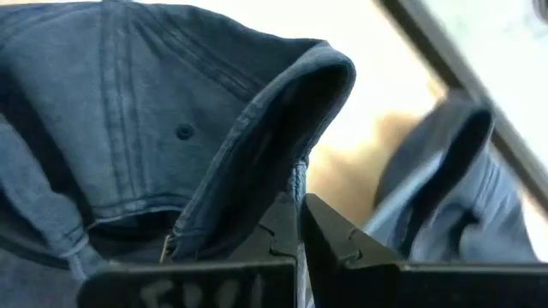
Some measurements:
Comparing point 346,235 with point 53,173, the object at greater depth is point 53,173.
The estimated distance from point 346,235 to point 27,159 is 0.15 metres.
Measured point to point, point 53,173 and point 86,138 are 0.02 metres apart.
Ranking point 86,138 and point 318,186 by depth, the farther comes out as point 318,186.
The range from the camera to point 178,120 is 0.16 metres.
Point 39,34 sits 0.13 metres from the camera.
